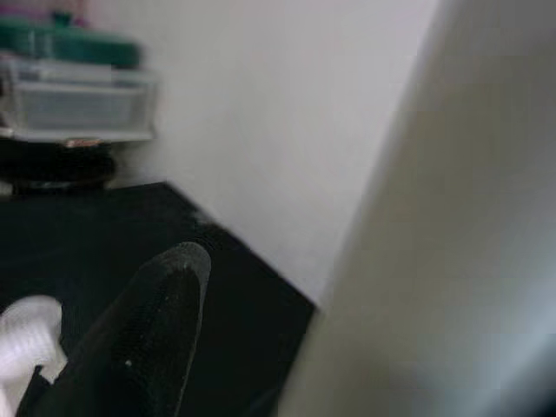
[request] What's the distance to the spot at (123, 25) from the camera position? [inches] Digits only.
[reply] 31.9
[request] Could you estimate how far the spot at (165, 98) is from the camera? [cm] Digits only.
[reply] 76.7
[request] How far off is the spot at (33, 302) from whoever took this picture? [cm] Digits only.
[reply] 41.7
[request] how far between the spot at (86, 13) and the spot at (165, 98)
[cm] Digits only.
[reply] 36.5
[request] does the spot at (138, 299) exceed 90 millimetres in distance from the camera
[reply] no
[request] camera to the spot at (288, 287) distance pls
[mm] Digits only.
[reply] 577
